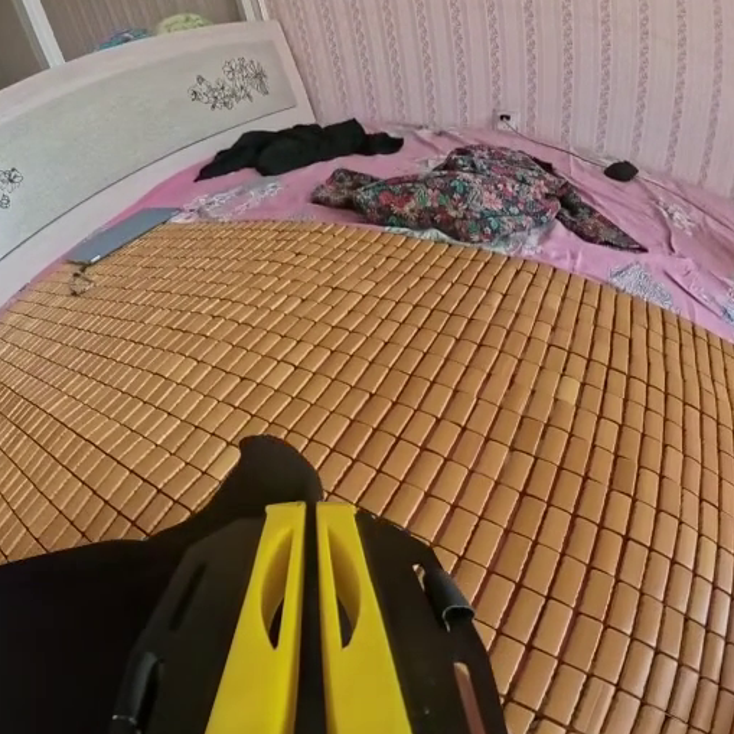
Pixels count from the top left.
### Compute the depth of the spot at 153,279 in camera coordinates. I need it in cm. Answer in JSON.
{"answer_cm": 62.5}

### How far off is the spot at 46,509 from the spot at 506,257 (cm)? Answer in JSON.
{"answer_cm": 62.7}

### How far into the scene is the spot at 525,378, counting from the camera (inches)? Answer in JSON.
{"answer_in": 14.8}

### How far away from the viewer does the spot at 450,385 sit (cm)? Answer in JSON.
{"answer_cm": 37.3}

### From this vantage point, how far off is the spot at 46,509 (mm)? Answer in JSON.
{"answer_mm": 292}

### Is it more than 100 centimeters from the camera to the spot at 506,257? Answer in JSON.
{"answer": false}

